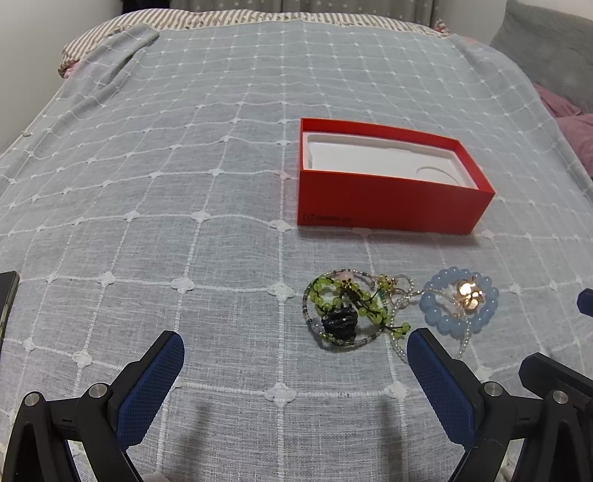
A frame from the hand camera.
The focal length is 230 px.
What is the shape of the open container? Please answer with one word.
Rectangular

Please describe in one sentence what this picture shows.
The picture shows a red box and several pieces of beaded jewellery lying on a bed with a grey-blue checked cover, with dark gripper fingers visible in the foreground.

Determine the distance from the spot at pixel x=446, y=314 to the gold ornament at x=469, y=293. Use meters.
I get 0.029 m.

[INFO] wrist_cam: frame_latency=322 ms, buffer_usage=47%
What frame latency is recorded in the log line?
The recorded frame latency is 322 ms.

